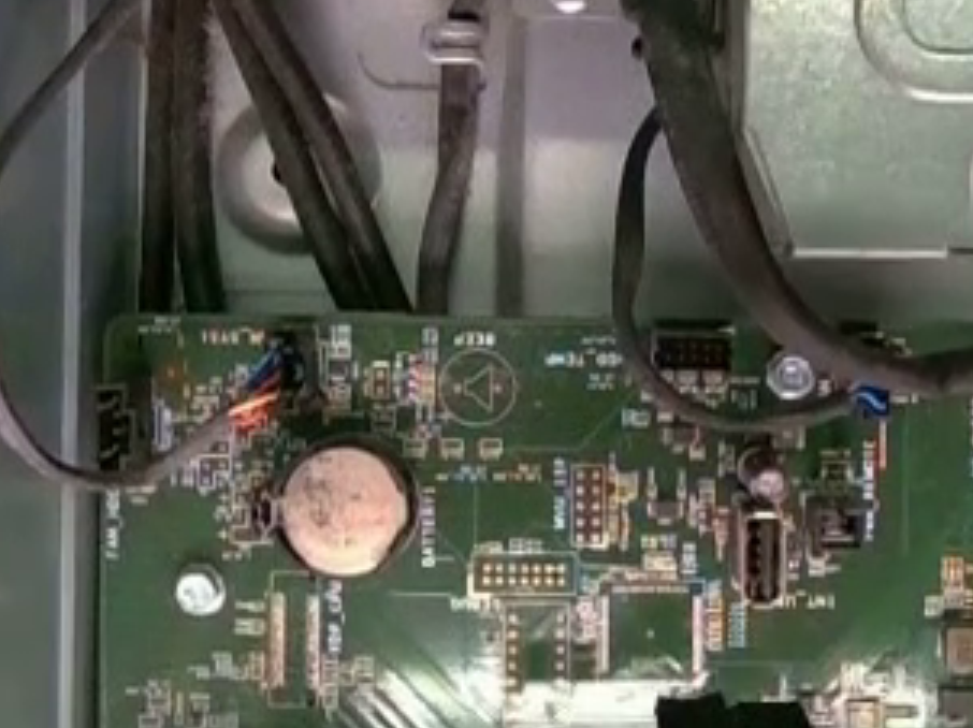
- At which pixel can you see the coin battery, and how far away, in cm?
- (x=339, y=504), 20 centimeters
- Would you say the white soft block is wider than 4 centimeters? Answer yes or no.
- not visible
